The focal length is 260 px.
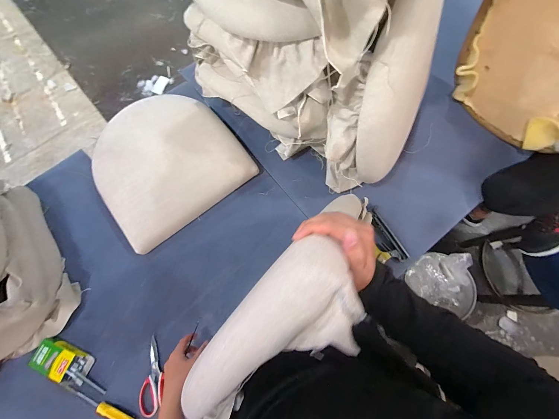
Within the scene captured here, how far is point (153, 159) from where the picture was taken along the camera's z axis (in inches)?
32.39

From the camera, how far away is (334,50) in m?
0.47

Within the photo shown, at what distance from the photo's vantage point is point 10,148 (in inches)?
76.69

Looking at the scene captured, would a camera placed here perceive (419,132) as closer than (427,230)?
No

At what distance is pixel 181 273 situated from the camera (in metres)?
0.81

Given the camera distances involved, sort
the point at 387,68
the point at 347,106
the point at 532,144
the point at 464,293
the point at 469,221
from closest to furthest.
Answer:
the point at 387,68
the point at 347,106
the point at 532,144
the point at 464,293
the point at 469,221

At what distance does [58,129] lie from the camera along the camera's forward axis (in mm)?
1867

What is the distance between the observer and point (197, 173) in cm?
81.2

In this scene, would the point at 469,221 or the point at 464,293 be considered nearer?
the point at 464,293

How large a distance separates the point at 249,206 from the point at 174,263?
0.30 metres

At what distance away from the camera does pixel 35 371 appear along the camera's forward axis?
0.73m

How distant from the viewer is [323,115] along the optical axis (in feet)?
2.05

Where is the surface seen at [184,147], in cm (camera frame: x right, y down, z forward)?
(-29.7, -19.3, 81.3)

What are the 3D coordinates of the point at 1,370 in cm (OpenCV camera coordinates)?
(-78.9, 45.7, 73.7)

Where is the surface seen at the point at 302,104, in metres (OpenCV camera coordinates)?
(0.054, -0.245, 0.601)

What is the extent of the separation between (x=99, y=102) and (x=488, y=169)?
2.37 meters

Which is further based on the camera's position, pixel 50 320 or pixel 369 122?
pixel 50 320

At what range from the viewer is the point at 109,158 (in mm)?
825

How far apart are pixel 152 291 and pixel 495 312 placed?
1684mm

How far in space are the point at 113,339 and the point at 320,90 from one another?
889 millimetres

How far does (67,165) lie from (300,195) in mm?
829

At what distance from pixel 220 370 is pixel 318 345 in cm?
12.8

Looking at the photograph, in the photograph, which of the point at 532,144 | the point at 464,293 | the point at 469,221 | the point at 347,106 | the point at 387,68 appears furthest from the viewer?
the point at 469,221
